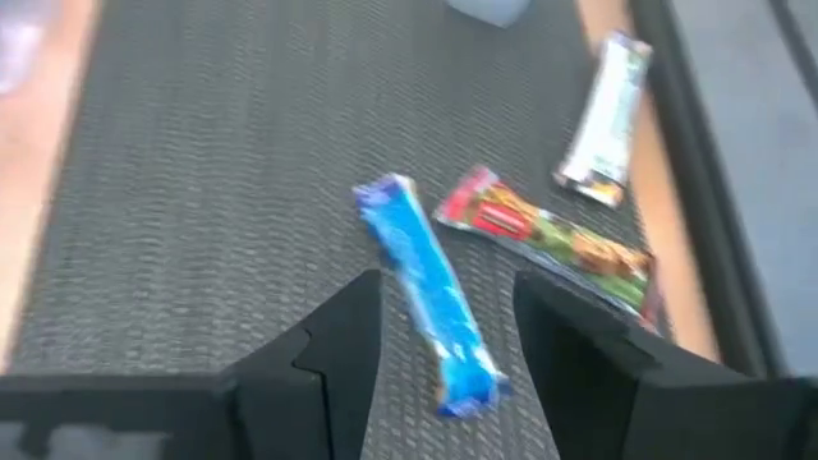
Operator: If I wanted my jaws lined up with the wrapper at column 473, row 381, how far would I slide sideways?
Robot: Probably 2.1 cm right.
